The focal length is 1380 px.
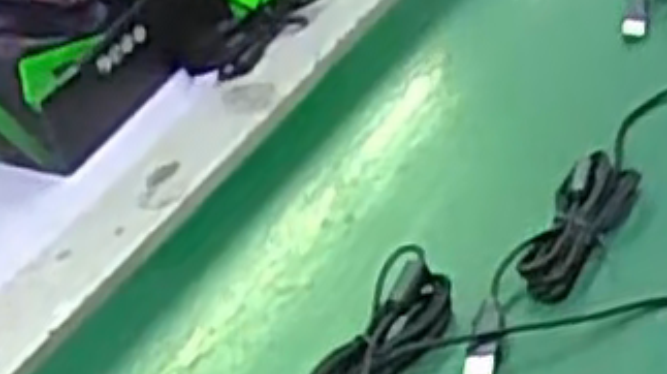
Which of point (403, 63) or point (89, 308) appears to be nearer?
point (89, 308)

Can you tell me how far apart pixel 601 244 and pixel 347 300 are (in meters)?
0.130

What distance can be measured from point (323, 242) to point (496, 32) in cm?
28.1

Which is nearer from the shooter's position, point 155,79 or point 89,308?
point 89,308

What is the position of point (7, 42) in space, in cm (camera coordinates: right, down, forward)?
(-18.5, -8.2, 80.5)

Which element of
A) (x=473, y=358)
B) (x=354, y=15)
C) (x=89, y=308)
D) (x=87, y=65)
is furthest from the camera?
(x=354, y=15)

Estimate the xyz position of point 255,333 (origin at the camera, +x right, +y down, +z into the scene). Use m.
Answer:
(-0.037, 0.070, 0.663)

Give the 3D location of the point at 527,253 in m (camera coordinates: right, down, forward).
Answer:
(0.091, 0.031, 0.644)

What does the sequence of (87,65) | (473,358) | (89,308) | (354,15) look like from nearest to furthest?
(473,358) → (89,308) → (87,65) → (354,15)

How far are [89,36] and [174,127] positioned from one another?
2.68 inches

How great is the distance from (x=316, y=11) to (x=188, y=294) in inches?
10.02

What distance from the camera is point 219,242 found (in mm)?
709

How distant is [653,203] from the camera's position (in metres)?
0.682

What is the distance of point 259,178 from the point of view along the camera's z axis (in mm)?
751

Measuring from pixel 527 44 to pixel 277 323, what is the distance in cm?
36.1

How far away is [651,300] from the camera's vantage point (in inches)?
24.50

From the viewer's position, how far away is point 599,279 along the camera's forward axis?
2.100ft

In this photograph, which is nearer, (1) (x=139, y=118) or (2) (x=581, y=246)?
(2) (x=581, y=246)

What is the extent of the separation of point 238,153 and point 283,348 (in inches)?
6.29

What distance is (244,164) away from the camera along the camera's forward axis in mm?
769

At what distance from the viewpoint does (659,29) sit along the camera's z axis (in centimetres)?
80.8

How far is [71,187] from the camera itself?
2.528 feet

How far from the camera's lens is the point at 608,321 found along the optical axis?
0.622 m
